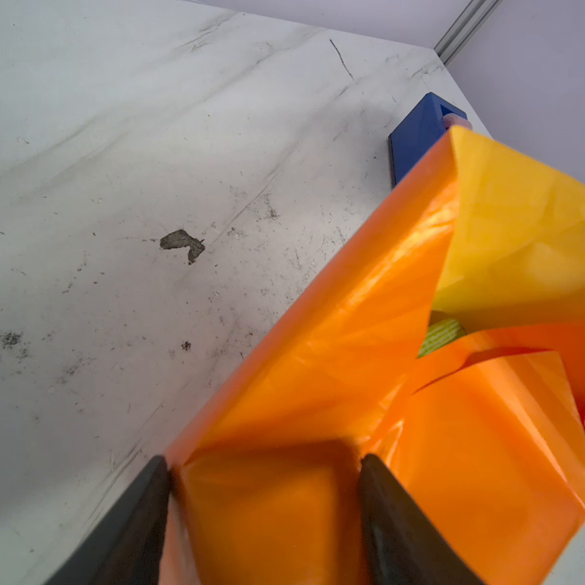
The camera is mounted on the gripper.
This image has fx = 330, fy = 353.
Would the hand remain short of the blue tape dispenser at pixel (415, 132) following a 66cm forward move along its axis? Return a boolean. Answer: false
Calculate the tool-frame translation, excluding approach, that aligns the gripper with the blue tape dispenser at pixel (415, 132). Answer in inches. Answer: right: 6.7; up: 2.8
